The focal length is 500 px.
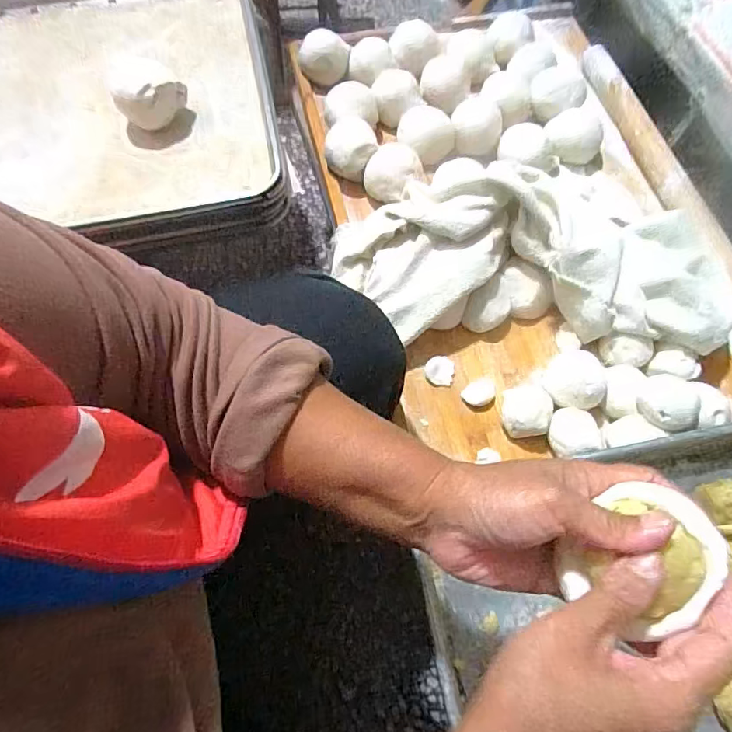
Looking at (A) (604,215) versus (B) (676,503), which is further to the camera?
(A) (604,215)

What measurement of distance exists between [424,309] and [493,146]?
0.27 metres

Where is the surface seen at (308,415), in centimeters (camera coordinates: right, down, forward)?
(-3.3, 2.8, 28.8)

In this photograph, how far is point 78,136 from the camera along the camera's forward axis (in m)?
0.55

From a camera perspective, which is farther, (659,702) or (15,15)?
(15,15)

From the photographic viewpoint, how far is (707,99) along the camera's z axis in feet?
2.02

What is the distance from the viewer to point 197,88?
56.5 cm

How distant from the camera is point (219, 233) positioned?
0.50 m

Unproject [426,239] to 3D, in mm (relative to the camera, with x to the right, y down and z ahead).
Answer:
(60, -127, 501)

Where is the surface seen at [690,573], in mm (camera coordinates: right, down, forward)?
(159, 101, 244)

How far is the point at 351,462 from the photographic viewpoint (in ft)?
0.93

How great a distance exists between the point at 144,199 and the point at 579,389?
1.558 ft

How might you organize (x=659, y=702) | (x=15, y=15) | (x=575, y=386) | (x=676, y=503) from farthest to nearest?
(x=15, y=15) > (x=575, y=386) > (x=676, y=503) > (x=659, y=702)

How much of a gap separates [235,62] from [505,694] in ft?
2.14

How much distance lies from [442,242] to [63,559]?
42.5 centimetres

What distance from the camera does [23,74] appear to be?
575 mm

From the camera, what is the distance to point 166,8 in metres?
0.61

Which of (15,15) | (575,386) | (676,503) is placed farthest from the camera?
(15,15)

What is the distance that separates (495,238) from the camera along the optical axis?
19.73 inches

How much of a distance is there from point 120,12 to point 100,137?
197 millimetres

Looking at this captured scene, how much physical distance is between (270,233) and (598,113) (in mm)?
538

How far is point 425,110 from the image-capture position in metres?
0.62

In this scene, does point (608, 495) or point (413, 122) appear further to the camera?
point (413, 122)
